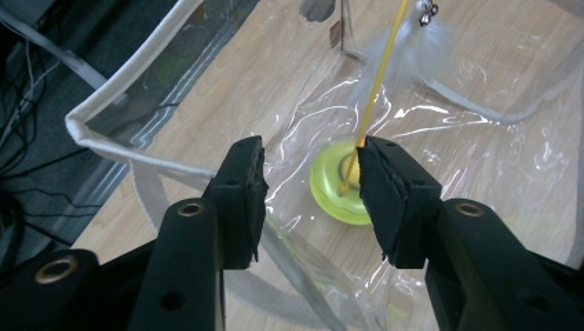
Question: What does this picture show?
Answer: A black two-fingered gripper is held over a clear plastic bag on a wood-look surface, with a round yellow-green object and a thin yellow stick between and beyond its fingers.

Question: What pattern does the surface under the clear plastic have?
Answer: Light wood grain

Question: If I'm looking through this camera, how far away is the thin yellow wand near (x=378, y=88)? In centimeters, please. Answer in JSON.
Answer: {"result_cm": 34.5}

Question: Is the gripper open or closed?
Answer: The gripper is open.

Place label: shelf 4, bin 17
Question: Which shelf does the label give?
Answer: The label gives shelf 4.

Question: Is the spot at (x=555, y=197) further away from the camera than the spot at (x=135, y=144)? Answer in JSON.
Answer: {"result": false}

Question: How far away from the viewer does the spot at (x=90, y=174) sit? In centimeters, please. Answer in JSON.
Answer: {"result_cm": 121.2}

